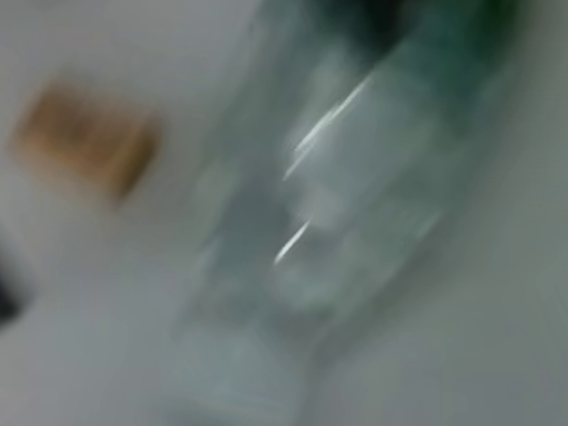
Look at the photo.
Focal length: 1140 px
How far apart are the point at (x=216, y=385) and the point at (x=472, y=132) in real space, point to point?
0.08 m

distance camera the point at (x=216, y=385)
0.23 m

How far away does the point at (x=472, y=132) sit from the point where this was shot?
0.26 m

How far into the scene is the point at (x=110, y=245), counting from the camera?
0.30 m

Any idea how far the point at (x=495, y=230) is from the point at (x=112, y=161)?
0.10 m

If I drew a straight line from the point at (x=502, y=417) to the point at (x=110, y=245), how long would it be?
0.11 m

